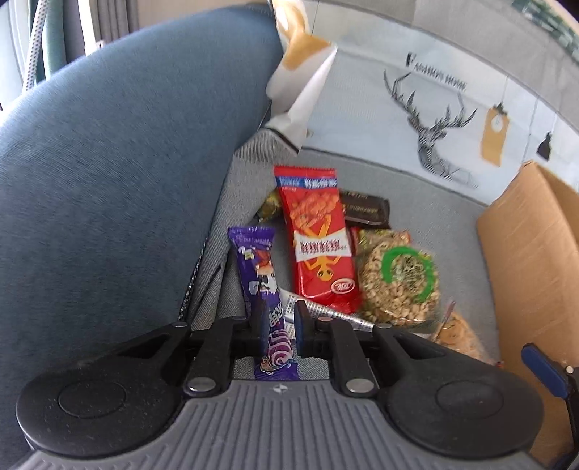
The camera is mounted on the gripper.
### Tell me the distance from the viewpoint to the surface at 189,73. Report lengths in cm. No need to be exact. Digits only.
15

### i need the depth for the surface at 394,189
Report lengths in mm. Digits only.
318

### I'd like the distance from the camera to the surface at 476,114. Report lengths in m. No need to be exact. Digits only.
0.36

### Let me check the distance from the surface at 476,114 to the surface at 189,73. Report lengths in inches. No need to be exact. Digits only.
19

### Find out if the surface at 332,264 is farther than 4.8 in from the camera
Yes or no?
Yes.

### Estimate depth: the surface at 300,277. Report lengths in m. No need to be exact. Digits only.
0.22

